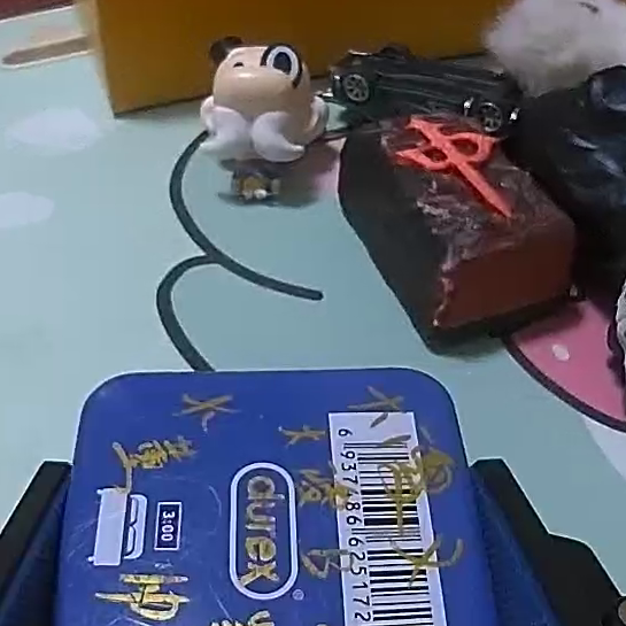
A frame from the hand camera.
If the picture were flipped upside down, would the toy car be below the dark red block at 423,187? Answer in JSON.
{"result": "yes"}

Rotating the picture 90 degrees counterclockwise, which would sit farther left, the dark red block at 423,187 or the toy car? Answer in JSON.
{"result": "the toy car"}

